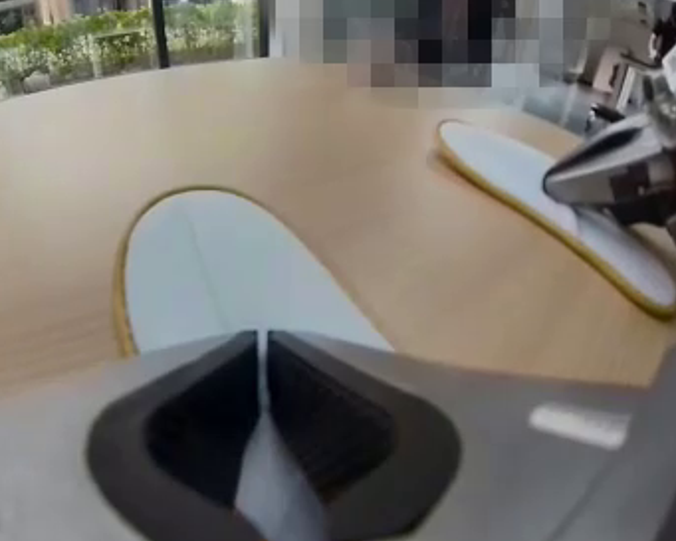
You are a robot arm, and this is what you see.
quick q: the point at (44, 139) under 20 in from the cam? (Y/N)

Y.

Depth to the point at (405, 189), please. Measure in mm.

231 mm.

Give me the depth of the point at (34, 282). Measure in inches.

4.3 in.

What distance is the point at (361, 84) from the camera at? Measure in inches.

18.2 in.

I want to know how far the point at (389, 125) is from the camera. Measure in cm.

33.3 cm.

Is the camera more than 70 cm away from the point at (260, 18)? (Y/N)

Y.

